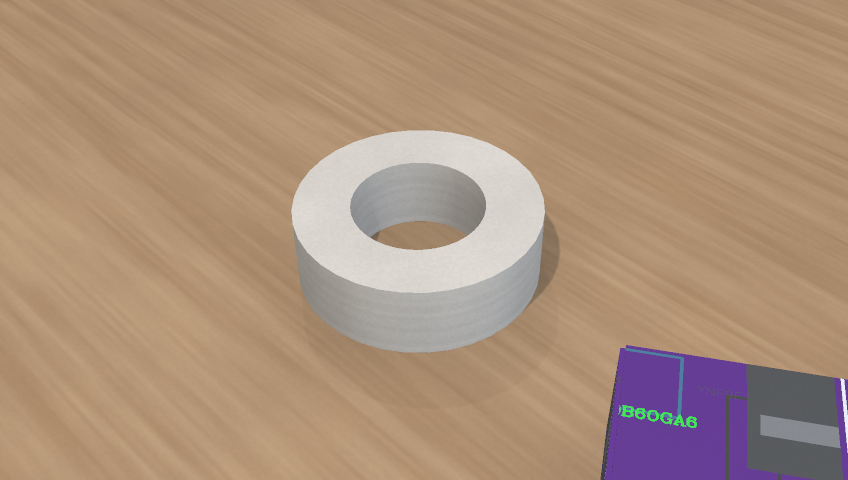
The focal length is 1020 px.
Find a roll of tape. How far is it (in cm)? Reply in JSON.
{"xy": [427, 281], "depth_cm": 22.1}
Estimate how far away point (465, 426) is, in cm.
21.6
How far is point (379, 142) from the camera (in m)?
0.26
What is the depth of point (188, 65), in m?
0.32
